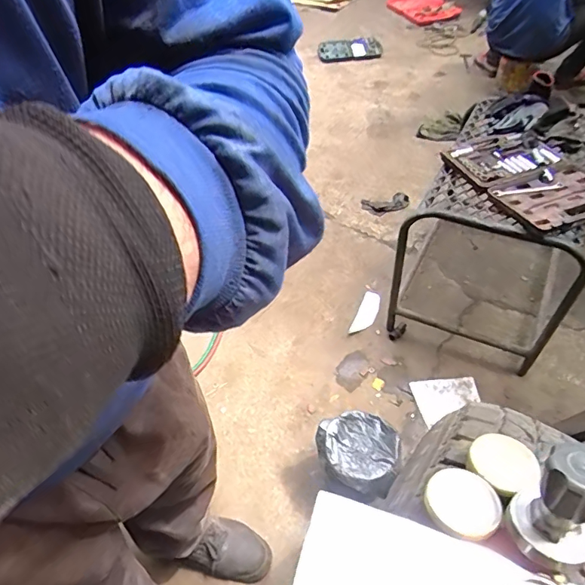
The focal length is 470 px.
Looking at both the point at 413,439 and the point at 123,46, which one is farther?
the point at 413,439

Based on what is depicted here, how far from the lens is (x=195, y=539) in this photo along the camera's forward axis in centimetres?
99.4

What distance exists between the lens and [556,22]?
7.233 feet

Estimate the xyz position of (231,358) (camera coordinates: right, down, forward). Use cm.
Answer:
(-20.8, 22.4, 157.4)

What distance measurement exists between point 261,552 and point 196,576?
0.172 m

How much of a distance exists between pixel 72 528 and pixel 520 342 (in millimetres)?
1346

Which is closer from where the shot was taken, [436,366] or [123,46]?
[123,46]

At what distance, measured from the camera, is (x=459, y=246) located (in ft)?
5.647

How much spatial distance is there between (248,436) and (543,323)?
1.043 m

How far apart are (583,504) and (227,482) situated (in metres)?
1.020

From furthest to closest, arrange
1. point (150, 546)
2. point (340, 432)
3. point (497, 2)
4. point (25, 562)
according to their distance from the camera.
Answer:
point (497, 2), point (340, 432), point (150, 546), point (25, 562)

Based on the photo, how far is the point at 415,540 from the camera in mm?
432

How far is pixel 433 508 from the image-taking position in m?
0.453

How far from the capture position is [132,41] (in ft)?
0.797

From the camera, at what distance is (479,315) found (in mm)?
1629

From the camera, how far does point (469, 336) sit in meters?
1.478

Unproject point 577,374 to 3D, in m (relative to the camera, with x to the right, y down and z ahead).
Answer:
(0.879, 0.254, 1.453)

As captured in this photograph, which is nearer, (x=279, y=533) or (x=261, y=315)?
(x=279, y=533)

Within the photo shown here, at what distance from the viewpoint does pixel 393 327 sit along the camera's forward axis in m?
1.582

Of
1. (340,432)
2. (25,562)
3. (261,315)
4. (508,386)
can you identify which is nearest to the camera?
(25,562)

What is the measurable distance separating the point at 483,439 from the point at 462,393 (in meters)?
0.940

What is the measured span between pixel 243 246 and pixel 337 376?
1.343 m

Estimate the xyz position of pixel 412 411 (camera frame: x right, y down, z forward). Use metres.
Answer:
(0.358, 0.354, 1.387)
